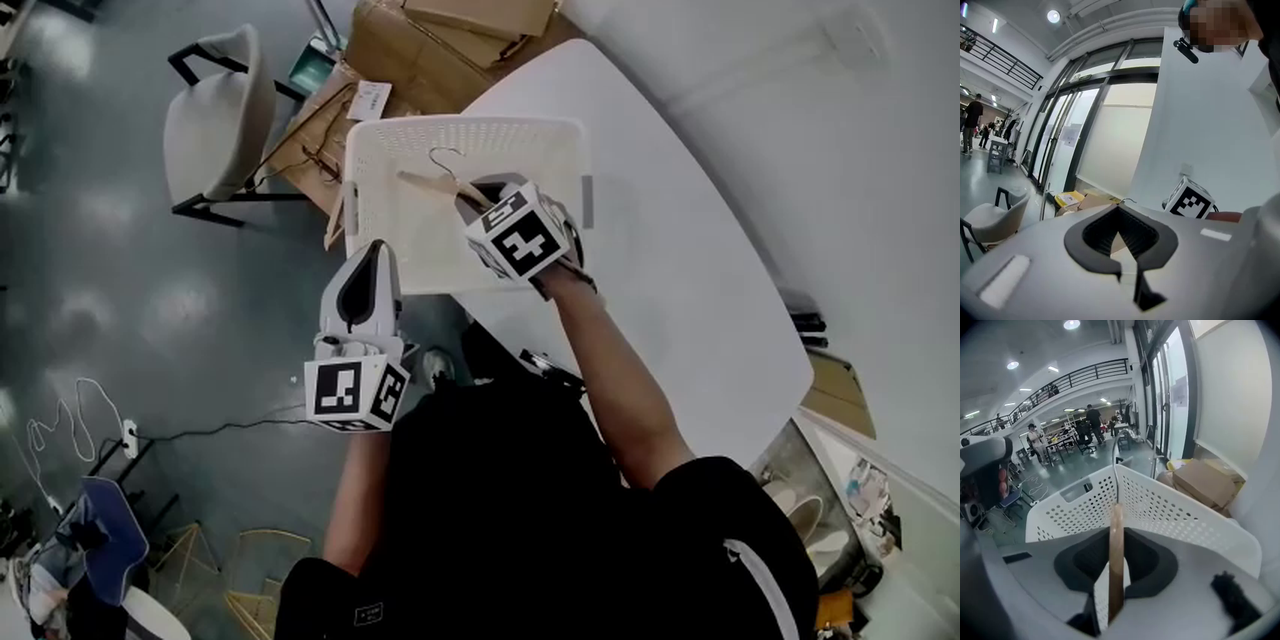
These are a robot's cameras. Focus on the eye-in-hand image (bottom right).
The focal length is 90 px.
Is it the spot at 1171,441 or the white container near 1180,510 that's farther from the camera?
Looks like the spot at 1171,441.

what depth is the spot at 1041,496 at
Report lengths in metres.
Maybe 1.88m.

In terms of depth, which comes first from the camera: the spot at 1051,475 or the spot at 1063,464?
The spot at 1051,475 is nearer the lens.

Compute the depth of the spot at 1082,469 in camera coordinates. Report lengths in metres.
Somewhere near 2.51m.

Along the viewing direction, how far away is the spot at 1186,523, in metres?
Roughly 0.15m from the viewpoint.

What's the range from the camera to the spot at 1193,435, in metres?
Looks like 0.94m.

